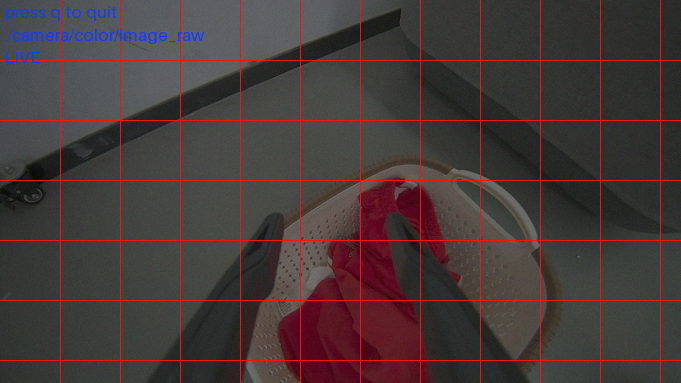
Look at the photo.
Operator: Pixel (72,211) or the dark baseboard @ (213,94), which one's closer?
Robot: pixel (72,211)
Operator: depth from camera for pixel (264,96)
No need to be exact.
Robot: Somewhere near 24 in.
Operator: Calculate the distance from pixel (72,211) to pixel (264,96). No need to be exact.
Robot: About 18 in.
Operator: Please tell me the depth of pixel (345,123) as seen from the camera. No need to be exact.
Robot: Roughly 22 in from the viewpoint.
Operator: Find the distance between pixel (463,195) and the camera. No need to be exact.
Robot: Close to 12 in.
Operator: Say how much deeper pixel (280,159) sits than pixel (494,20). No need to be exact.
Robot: I'd say 7 in.
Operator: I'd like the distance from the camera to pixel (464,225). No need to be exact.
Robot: Depth: 12 in.
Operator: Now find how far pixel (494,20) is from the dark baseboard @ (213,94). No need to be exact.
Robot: I'd say 22 in.
